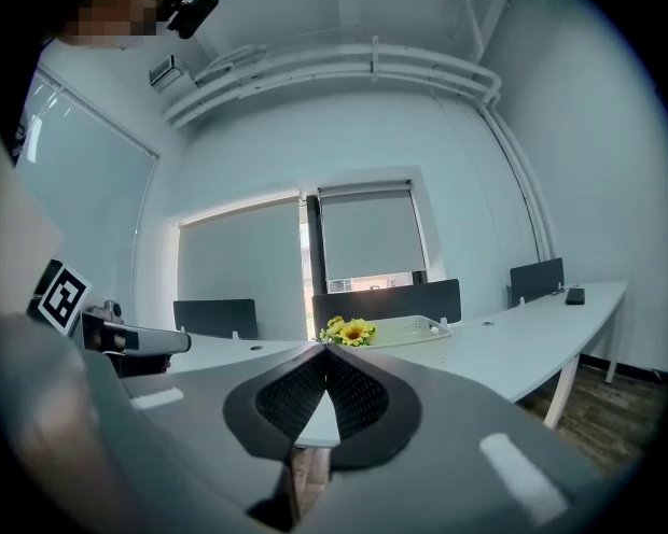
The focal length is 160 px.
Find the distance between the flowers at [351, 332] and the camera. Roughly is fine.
19 inches
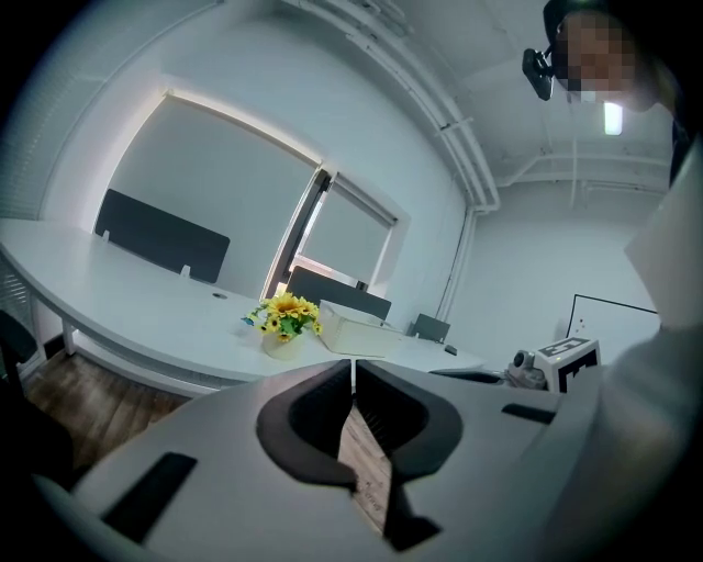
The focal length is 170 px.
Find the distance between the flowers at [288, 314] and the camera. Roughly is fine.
15 inches
